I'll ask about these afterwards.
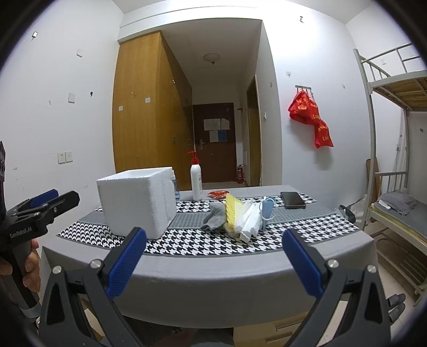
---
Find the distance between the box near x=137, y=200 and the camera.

approximately 36.5 centimeters

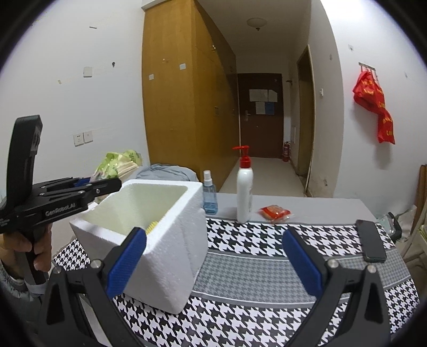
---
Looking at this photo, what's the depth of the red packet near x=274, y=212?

approximately 41.9 centimeters

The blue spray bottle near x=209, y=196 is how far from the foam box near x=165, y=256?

approximately 30.9 centimeters

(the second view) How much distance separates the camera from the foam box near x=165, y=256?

approximately 16.3 centimeters

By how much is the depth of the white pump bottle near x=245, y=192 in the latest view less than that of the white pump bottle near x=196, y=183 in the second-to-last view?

25.6 centimeters

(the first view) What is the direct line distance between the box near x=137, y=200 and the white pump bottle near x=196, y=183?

approximately 31.0 centimeters

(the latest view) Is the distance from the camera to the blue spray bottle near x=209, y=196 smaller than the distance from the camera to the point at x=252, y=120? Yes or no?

yes

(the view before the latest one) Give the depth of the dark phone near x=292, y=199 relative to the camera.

approximately 56.2 centimeters

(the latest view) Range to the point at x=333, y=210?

approximately 42.3 centimeters

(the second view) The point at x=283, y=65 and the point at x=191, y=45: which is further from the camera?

the point at x=283, y=65

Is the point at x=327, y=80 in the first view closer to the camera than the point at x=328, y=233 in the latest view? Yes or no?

no

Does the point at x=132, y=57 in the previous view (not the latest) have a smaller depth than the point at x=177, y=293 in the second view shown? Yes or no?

no

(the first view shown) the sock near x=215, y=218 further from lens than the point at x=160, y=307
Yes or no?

yes

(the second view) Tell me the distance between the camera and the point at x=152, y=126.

approximately 154.3 centimeters

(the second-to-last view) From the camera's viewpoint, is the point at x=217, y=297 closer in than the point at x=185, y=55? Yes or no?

yes

